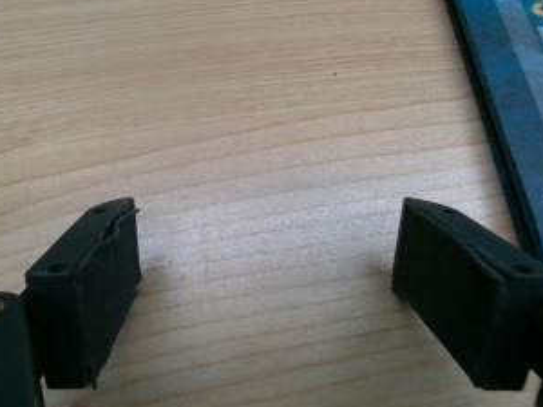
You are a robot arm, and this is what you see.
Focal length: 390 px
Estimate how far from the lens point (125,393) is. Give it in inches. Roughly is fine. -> 4 in
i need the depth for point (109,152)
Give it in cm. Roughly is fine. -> 12 cm
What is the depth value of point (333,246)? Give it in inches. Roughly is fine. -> 4 in
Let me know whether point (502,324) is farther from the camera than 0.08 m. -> no
